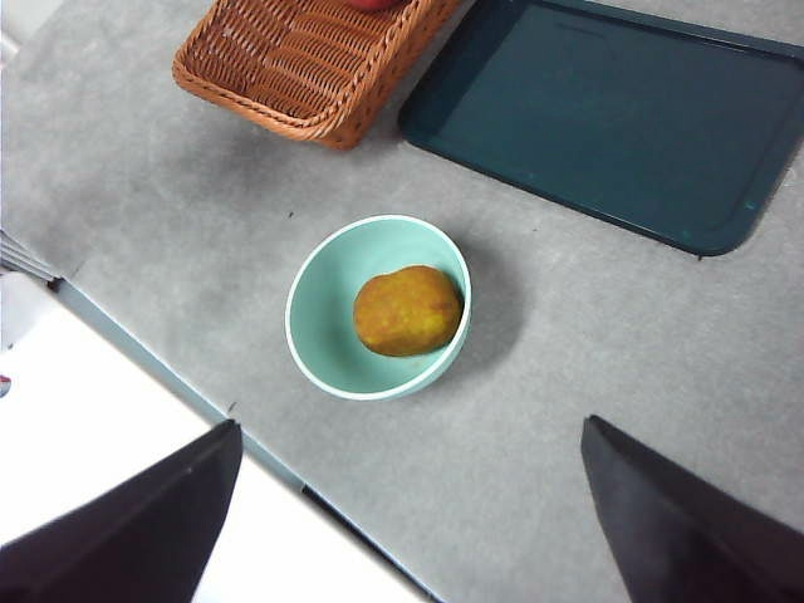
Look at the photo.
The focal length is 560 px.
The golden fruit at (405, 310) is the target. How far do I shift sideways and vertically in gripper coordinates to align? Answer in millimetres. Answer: left 5 mm / down 59 mm
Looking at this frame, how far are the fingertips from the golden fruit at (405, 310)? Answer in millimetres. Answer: about 224 mm
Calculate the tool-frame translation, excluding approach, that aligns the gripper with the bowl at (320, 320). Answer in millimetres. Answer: left 62 mm / down 78 mm
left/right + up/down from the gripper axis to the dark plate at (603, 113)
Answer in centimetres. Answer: right 13.6 cm / up 4.9 cm
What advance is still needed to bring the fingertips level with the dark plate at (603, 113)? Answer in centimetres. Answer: about 32.1 cm
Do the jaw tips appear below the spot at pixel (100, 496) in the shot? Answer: no
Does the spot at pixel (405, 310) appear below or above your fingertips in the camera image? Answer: above
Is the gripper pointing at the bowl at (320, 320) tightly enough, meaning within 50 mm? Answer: no
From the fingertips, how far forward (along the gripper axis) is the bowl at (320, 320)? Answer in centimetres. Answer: about 24.4 cm
